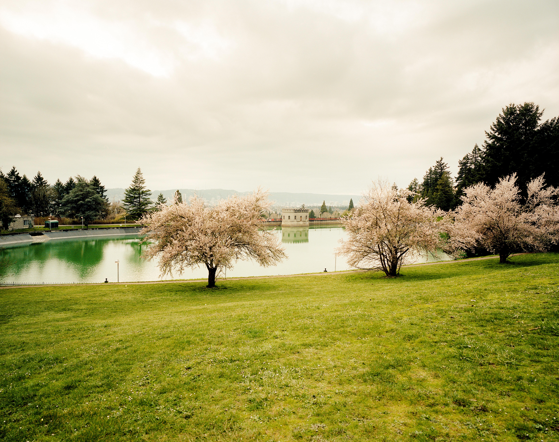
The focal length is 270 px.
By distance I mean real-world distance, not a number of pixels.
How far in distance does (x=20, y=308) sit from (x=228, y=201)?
1550cm

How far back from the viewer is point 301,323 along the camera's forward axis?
1067 centimetres

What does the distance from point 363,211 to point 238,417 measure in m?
22.3

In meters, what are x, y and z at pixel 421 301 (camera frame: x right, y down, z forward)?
(6.48, 3.69, 12.42)

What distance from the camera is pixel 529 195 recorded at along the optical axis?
29.0 meters

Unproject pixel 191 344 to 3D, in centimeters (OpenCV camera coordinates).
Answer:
(-302, 426, 938)

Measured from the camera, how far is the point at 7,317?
14523 millimetres

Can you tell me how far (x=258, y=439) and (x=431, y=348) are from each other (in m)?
5.40

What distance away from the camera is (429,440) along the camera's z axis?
4605mm

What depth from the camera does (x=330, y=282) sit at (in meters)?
24.4

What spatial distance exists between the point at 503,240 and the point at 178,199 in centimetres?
3355

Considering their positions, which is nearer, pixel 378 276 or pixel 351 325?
pixel 351 325

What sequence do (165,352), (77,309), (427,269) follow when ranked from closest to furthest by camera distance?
(165,352) < (77,309) < (427,269)

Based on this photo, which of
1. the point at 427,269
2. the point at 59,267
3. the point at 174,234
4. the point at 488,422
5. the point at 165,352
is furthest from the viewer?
the point at 59,267

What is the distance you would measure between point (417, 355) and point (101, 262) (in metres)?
44.9

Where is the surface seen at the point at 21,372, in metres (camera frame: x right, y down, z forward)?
(-7.32, 4.29, 7.69)

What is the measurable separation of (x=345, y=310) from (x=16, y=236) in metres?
79.4

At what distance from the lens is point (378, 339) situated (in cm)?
868

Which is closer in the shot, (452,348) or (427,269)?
(452,348)

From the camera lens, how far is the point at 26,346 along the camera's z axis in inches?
393

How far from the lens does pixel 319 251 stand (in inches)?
2174

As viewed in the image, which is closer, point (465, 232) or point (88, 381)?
point (88, 381)

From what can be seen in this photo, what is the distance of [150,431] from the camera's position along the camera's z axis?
213 inches
